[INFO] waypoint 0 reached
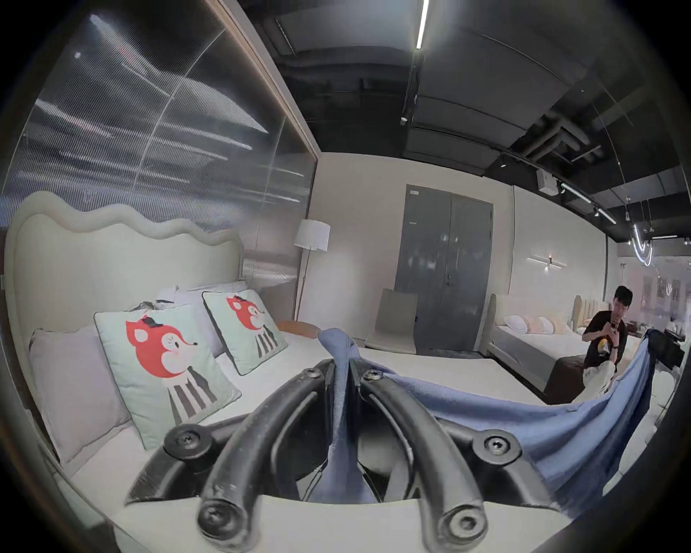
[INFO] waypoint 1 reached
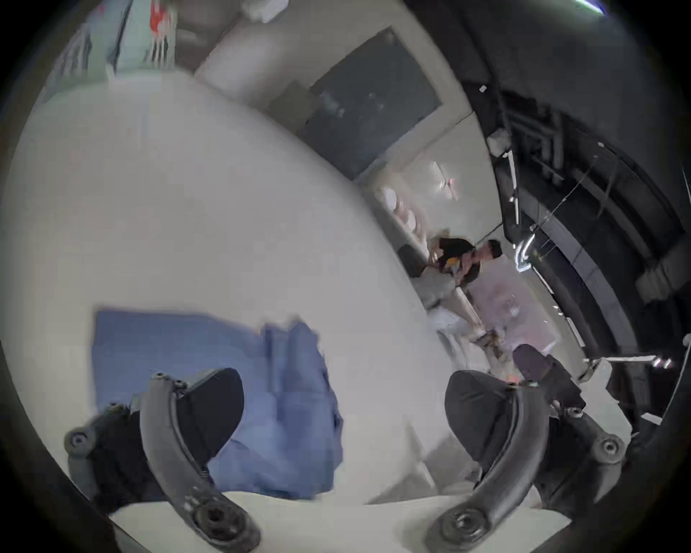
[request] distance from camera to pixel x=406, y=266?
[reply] approximately 1.97 meters
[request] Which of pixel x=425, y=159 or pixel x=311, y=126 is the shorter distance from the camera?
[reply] pixel x=311, y=126
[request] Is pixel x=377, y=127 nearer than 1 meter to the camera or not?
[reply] no
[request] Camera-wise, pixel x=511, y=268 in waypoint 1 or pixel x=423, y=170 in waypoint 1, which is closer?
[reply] pixel x=423, y=170 in waypoint 1
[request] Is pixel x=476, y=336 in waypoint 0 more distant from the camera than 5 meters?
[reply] no
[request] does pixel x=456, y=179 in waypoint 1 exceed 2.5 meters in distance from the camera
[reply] yes
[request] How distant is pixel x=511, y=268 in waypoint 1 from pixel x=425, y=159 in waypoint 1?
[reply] approximately 5.25 meters
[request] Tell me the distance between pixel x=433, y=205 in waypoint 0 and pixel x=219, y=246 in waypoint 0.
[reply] approximately 2.71 meters
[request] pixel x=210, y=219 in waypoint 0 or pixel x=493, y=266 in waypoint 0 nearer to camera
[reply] pixel x=210, y=219 in waypoint 0
